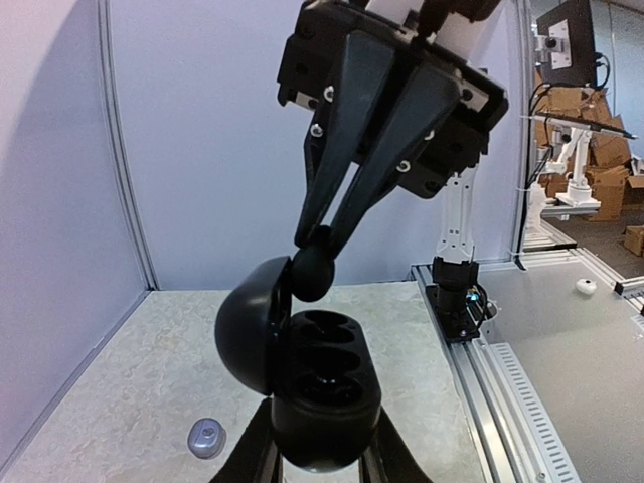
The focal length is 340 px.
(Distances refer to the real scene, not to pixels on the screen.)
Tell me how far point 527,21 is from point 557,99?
9.485 feet

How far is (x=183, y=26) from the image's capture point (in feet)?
2.201

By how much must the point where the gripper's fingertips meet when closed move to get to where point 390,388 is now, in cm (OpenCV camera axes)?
(11.2, 18.7, 40.7)

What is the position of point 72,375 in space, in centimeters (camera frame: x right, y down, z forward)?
(-50.6, 28.4, 53.8)

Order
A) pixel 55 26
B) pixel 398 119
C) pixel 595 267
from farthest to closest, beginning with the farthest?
1. pixel 595 267
2. pixel 55 26
3. pixel 398 119

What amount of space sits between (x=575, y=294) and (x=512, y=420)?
42.9cm

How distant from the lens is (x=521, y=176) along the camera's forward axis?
74.0 centimetres

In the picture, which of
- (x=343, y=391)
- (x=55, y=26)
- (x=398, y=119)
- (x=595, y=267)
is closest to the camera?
(x=343, y=391)

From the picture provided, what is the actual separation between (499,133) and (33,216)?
3.382ft

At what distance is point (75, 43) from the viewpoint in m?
0.579

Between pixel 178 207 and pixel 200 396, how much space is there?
512mm

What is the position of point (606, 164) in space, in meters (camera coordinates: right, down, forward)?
(3.376, -0.856, 3.001)

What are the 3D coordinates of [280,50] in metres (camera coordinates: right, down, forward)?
(-0.088, -0.418, 0.689)

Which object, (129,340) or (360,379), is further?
(129,340)

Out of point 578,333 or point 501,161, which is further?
point 501,161

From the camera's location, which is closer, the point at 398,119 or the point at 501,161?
the point at 398,119

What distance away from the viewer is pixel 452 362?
53.1cm

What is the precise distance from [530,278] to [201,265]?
0.866 metres

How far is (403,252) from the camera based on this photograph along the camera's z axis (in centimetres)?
86.5

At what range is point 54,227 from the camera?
22.15 inches

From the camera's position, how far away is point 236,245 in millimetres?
873

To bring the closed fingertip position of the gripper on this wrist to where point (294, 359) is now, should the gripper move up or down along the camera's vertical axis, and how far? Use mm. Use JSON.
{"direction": "up", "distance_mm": 23}

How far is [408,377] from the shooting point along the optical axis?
515 millimetres

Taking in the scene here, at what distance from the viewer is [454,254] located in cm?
57.5

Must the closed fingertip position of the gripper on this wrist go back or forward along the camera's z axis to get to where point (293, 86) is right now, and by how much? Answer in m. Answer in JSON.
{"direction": "forward", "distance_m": 0.065}

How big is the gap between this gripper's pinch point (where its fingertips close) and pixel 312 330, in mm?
26

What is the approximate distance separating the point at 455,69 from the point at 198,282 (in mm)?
919
